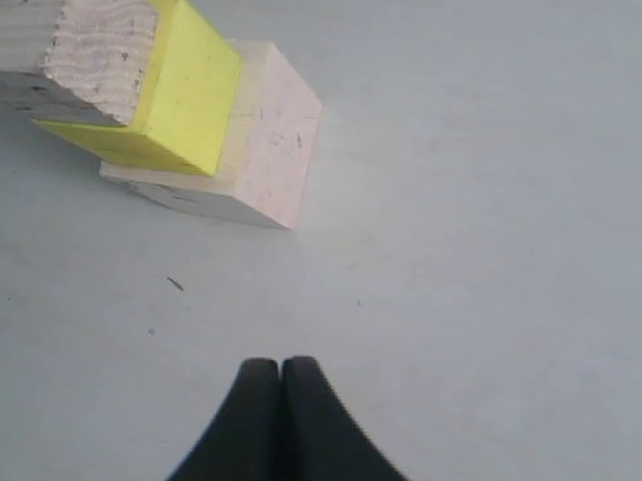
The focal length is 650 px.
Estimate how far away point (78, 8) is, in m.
0.22
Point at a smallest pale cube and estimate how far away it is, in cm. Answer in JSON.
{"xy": [255, 189], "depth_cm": 32.0}
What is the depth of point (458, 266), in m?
0.33
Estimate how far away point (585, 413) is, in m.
0.29
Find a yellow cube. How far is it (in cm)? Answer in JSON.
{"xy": [175, 132], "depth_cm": 27.3}
